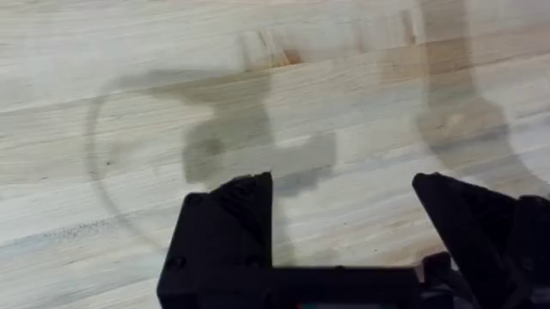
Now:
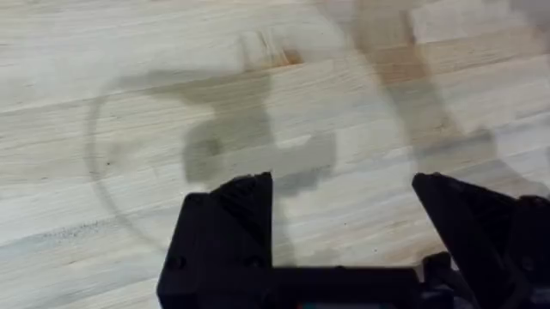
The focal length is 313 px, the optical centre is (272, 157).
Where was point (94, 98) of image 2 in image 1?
[93, 98]
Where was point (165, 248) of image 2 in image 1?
[165, 248]
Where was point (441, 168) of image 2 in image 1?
[442, 168]
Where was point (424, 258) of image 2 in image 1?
[424, 258]
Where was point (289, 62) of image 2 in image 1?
[289, 62]
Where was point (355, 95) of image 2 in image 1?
[355, 95]
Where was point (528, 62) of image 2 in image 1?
[528, 62]
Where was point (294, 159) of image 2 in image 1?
[294, 159]
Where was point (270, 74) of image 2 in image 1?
[270, 74]
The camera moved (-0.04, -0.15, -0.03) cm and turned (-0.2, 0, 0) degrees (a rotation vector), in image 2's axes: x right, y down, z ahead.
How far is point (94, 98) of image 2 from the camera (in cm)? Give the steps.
In image 1: (93, 98)
Lens distortion: small
With the camera's turn undone = (93, 98) rotated by (0.2, 0, 0) degrees = (93, 97)
Parallax in x = 93 - 94 = -1 px, too small to triangulate
Estimated depth ≈ 34.9 cm
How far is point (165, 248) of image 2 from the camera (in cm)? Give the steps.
In image 1: (165, 248)
Lens distortion: small
With the camera's turn undone = (165, 248) rotated by (0.2, 0, 0) degrees = (165, 247)
Parallax in y = 247 - 248 = -1 px, too small to triangulate
Estimated depth ≈ 39.4 cm
